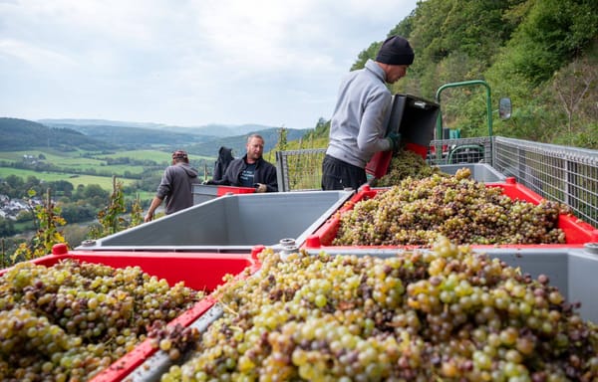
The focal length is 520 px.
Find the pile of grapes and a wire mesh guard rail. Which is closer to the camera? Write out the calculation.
Pile of grapes: pixel (448, 216), depth: about 199.3 cm
Wire mesh guard rail: pixel (552, 172), depth: about 235.3 cm
Depths: 199.3 < 235.3
Closer to the camera: pile of grapes
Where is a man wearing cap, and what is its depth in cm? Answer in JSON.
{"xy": [364, 115], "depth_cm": 301.2}
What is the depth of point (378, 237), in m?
1.94
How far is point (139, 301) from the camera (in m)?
1.44
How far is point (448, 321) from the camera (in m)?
1.13
